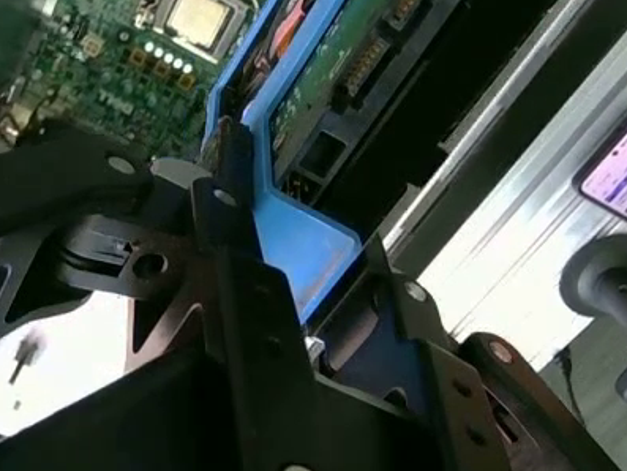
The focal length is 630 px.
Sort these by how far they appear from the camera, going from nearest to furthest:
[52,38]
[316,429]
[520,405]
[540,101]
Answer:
[316,429]
[520,405]
[540,101]
[52,38]

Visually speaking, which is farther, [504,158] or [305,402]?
[504,158]

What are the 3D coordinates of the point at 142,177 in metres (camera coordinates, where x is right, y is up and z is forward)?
(-0.030, 0.010, 0.106)

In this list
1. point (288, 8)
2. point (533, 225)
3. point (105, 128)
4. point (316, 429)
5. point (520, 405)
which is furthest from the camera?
point (533, 225)

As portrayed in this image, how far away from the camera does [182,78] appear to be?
1.403 feet

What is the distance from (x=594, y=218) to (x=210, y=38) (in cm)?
34.2

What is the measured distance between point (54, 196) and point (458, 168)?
25.1 centimetres

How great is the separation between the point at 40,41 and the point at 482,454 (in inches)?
16.64

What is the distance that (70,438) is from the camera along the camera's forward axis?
0.205ft

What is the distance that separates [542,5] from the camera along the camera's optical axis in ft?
0.396

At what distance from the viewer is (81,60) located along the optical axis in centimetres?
42.1

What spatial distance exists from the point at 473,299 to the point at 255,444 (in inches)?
20.76

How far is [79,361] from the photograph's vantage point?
0.574 metres

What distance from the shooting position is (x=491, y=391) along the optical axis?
0.382ft

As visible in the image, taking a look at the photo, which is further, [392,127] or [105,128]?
[105,128]

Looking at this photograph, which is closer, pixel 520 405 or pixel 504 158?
pixel 520 405

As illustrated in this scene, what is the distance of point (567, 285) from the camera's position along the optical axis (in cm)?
56.4

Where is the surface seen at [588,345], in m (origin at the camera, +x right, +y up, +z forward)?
(0.740, -0.298, 1.785)

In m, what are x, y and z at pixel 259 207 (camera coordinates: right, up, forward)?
(-0.011, 0.006, 0.130)

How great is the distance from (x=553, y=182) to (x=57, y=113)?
0.387m

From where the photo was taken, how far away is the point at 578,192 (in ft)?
1.664

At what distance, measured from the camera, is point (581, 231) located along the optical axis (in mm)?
543
